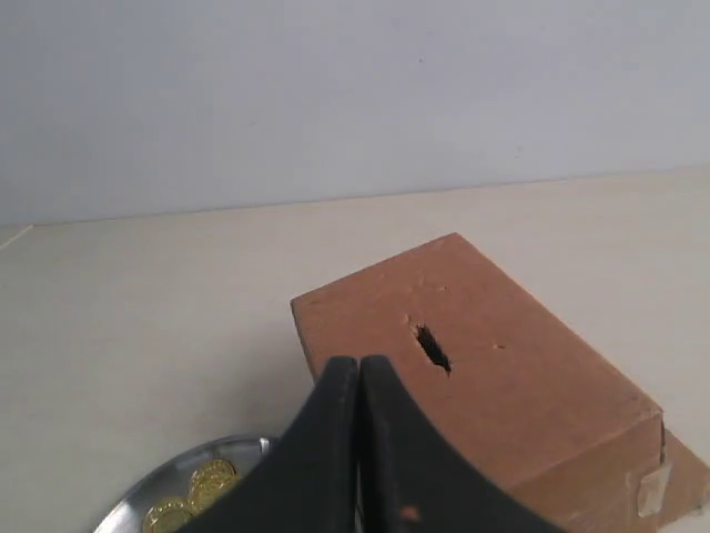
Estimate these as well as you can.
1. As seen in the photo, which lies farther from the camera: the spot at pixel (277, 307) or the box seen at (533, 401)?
the spot at pixel (277, 307)
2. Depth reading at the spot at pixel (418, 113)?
64.6 centimeters
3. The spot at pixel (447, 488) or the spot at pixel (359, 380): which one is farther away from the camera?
the spot at pixel (359, 380)
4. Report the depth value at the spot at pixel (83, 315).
67.3 centimeters
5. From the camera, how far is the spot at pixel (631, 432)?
23.9 centimeters
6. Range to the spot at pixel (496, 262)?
54.4 centimeters
